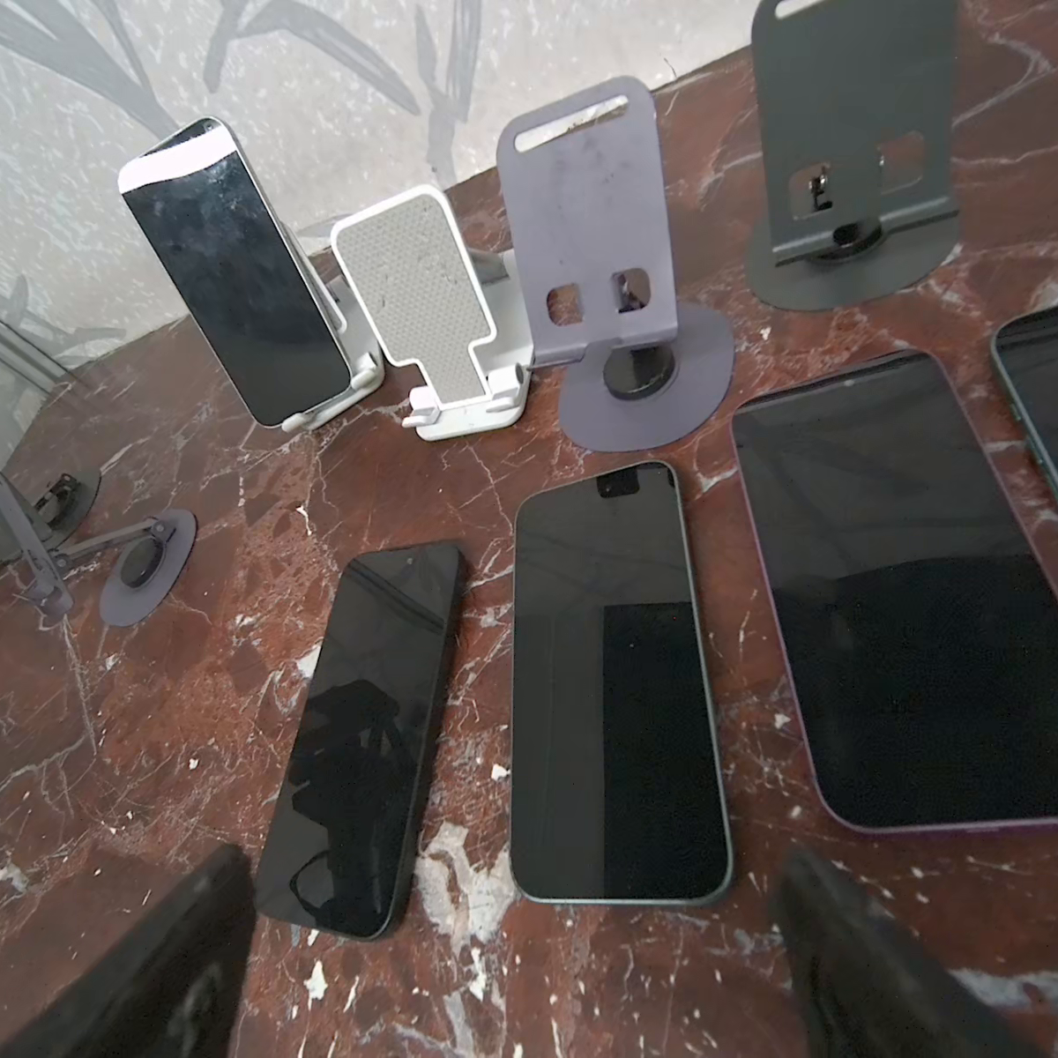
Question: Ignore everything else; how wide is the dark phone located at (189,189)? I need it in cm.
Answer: 7.0 cm

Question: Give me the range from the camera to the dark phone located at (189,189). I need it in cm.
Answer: 32.2 cm

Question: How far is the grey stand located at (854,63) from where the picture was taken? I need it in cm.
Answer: 19.9 cm

